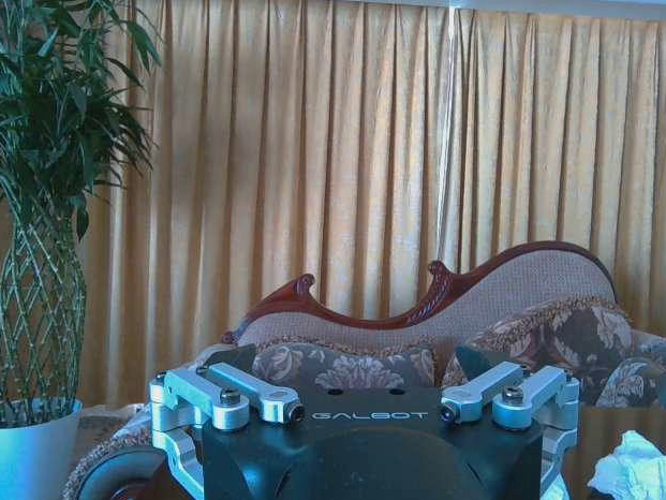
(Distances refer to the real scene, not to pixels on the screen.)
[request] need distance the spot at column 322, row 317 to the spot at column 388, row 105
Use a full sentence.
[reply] Going straight from the spot at column 322, row 317 to the spot at column 388, row 105 covers 125 centimeters.
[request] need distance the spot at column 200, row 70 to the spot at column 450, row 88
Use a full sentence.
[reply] Going straight from the spot at column 200, row 70 to the spot at column 450, row 88 covers 136 centimeters.
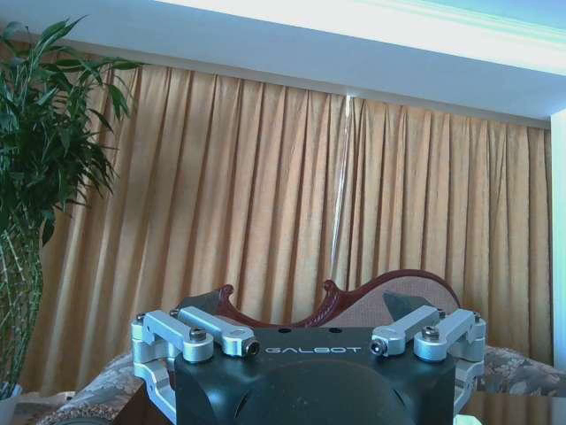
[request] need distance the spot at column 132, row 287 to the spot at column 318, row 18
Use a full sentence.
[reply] Going straight from the spot at column 132, row 287 to the spot at column 318, row 18 covers 198 centimeters.
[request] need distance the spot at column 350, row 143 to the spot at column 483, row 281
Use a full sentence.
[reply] Going straight from the spot at column 350, row 143 to the spot at column 483, row 281 covers 145 centimeters.
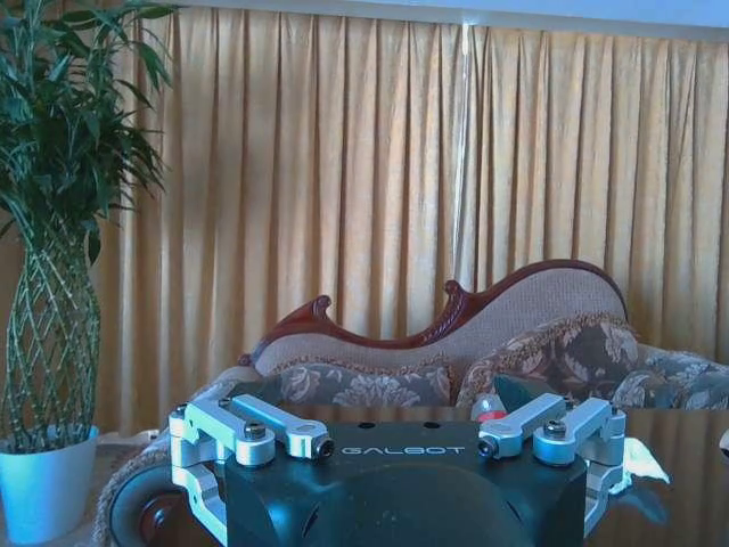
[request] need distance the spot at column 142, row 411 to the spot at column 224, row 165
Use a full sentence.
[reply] Going straight from the spot at column 142, row 411 to the spot at column 224, row 165 covers 138 centimeters.
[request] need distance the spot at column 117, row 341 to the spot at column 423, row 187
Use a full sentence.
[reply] Going straight from the spot at column 117, row 341 to the spot at column 423, row 187 covers 181 centimeters.
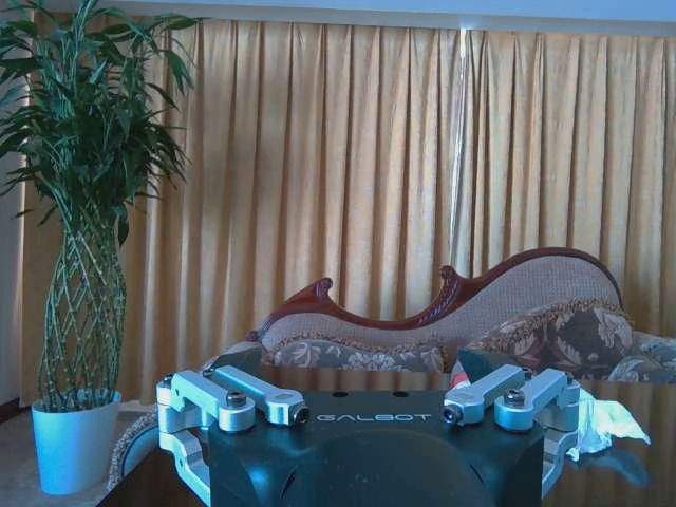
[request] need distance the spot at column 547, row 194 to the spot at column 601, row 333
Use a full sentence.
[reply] Going straight from the spot at column 547, row 194 to the spot at column 601, row 333 covers 111 centimeters.
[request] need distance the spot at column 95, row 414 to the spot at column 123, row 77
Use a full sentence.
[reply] Going straight from the spot at column 95, row 414 to the spot at column 123, row 77 covers 145 centimeters.
